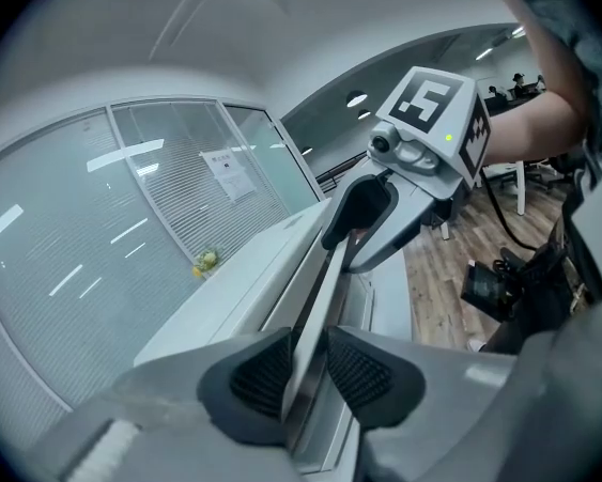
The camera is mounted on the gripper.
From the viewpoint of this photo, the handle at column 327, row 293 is 12.2 centimeters away.
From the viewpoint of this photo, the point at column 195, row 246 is 89.2 centimeters away.
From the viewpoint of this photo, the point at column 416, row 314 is 88.5 centimeters away.
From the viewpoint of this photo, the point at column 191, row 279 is 82.8 centimeters away.
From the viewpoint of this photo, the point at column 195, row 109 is 105.4 centimeters away.
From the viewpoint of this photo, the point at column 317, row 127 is 393.1 centimeters away.
